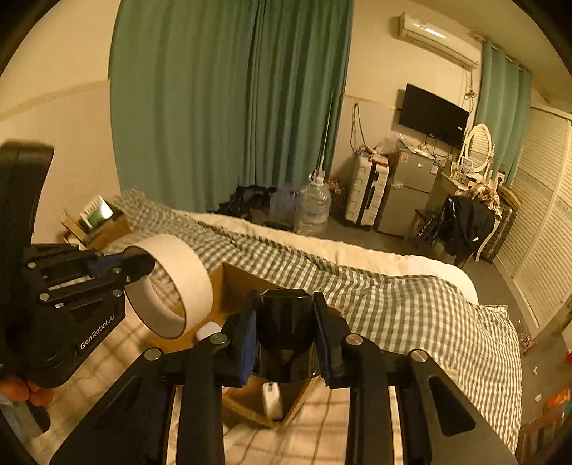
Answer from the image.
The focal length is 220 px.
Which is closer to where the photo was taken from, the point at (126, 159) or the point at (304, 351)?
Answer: the point at (304, 351)
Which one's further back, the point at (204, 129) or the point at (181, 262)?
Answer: the point at (204, 129)
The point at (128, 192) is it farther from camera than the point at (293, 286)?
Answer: yes
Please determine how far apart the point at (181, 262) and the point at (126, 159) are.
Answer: 100.9cm
